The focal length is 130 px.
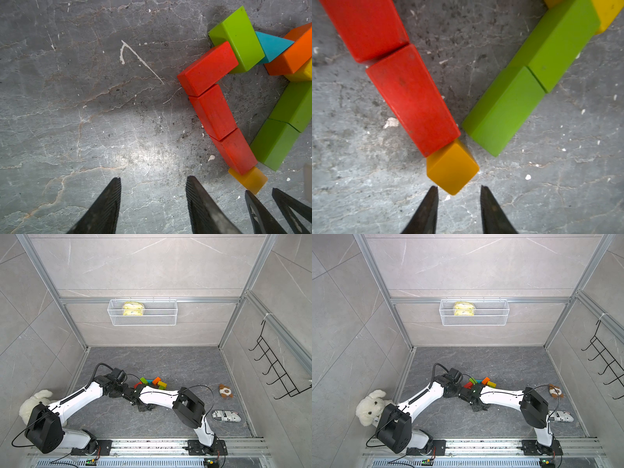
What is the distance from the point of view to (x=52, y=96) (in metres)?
0.150

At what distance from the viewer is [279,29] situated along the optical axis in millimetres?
182

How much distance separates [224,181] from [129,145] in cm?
16.2

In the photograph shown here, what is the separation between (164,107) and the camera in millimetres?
175

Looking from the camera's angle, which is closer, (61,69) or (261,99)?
(61,69)

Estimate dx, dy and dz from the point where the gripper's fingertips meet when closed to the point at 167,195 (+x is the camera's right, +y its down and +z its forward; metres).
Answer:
(0.018, 0.062, 0.104)

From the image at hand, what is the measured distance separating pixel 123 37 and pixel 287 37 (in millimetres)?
218

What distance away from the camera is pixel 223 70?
0.147 meters

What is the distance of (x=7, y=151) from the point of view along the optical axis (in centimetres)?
15.3

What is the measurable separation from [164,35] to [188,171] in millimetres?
178

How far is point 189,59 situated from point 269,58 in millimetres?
93

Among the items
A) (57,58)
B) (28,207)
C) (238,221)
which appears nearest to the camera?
(57,58)

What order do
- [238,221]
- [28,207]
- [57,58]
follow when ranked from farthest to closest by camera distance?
[238,221] > [28,207] > [57,58]

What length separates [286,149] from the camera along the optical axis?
7.29 inches

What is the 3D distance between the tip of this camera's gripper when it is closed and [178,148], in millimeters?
99

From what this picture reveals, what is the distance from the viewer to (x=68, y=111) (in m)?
0.156

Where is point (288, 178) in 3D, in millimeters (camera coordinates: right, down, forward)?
(232, 100, 237)

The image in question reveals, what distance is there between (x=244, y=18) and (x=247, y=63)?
1.78 inches

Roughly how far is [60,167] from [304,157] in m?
0.386

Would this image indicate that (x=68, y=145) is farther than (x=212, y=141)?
No

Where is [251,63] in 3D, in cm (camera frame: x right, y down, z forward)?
(11.0, -5.8, 15.2)

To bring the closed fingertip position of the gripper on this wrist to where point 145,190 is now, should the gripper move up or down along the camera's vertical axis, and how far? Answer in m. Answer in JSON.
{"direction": "down", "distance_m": 0.051}

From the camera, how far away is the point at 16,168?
158 mm

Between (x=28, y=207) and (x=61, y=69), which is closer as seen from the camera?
(x=61, y=69)

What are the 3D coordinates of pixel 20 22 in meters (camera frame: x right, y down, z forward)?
(-0.143, -0.093, 0.132)

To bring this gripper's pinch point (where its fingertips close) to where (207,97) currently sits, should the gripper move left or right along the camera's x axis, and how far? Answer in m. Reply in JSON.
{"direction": "right", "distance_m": 0.061}

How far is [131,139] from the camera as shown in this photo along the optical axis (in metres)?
0.175
